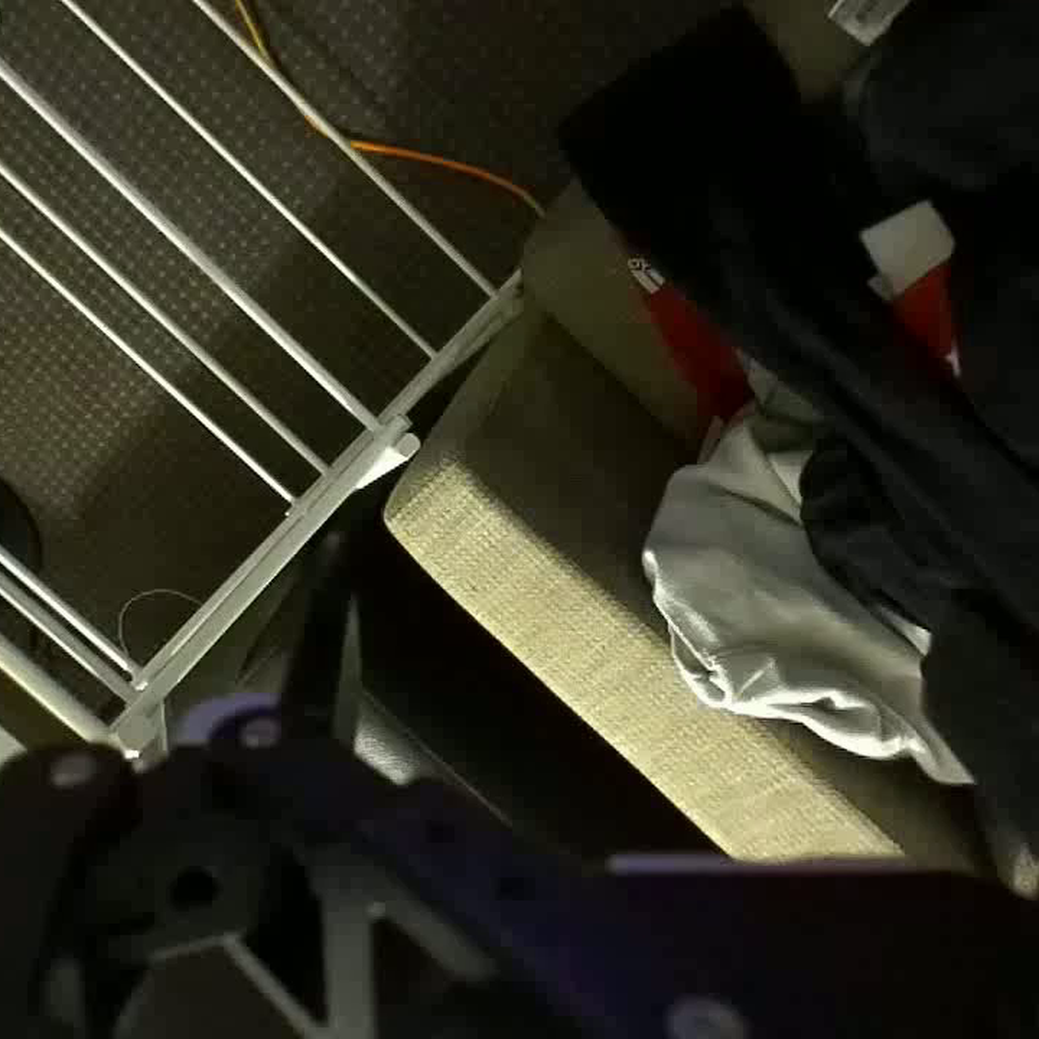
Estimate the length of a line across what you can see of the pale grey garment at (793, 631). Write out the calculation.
Actual size ≈ 13.1 cm
Edge pixels: (692, 686), (856, 598)
Size in the image = sqrt((856 - 692)^2 + (686 - 598)^2) = 186 px
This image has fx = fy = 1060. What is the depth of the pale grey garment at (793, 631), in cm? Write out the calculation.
Depth = focal length * actual size / size in the image = 1060 * 13.1 / 186 = 74.7 cm
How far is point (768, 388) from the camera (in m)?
0.802
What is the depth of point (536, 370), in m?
0.844
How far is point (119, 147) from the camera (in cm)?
140.5
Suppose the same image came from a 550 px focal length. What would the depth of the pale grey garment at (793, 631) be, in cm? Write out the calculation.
Depth = focal length * actual size / size in the image = 550 * 13.1 / 186 = 38.7 cm
